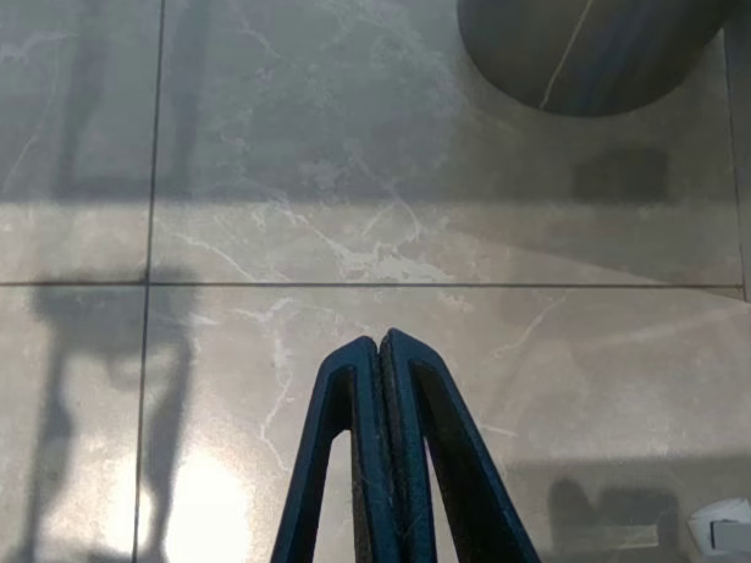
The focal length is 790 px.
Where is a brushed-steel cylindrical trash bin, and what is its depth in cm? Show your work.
Location: (587, 21)
Endpoints: (462, 32), (714, 32)
Size in pixels = 714 - 462 = 252 px
True size ≈ 19.6 cm
Depth = focal length × true size / size in pixels = 790 × 19.6 / 252 = 61.4 cm
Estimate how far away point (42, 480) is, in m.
0.642
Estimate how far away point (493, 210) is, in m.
0.658
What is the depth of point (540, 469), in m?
0.623
